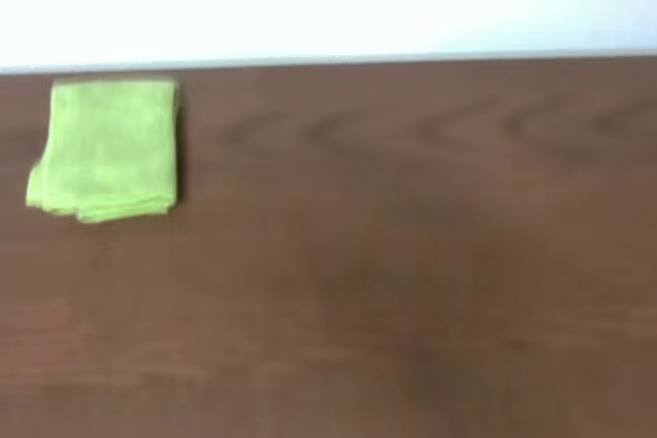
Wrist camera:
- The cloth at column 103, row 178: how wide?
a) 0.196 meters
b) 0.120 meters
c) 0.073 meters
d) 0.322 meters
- b)
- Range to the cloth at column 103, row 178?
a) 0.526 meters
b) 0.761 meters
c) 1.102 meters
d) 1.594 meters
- a)
